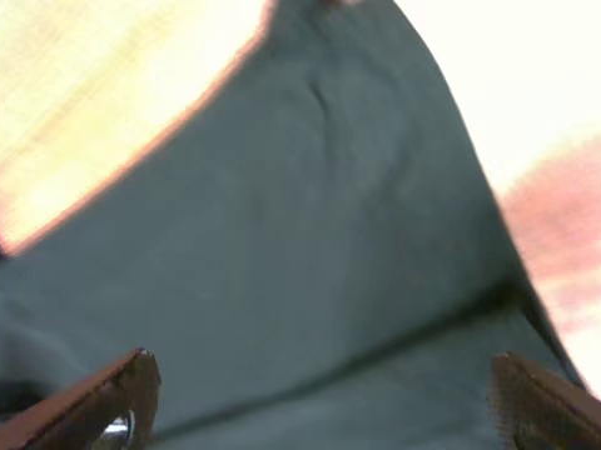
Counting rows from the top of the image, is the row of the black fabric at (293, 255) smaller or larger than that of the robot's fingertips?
The row number is smaller for the black fabric at (293, 255).

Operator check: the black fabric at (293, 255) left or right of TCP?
I'm going with left.

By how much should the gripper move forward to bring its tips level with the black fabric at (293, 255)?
Roughly 13.2 centimetres.

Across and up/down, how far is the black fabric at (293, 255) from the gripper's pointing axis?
The gripper should go 1.7 centimetres left and 4.2 centimetres down.

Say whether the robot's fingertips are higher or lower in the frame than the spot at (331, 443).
The robot's fingertips are higher in the frame.

